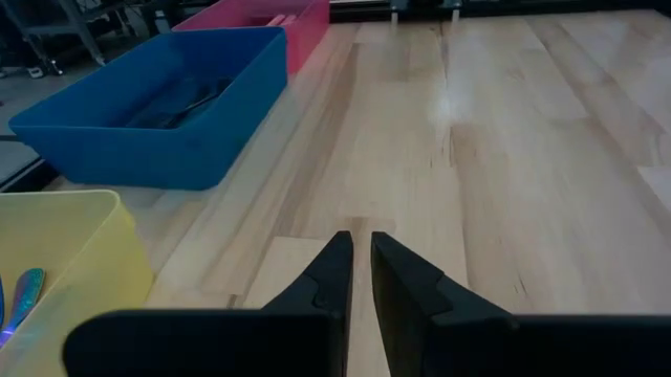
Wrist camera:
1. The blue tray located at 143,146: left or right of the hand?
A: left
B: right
A
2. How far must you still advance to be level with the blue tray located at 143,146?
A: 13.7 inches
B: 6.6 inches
B
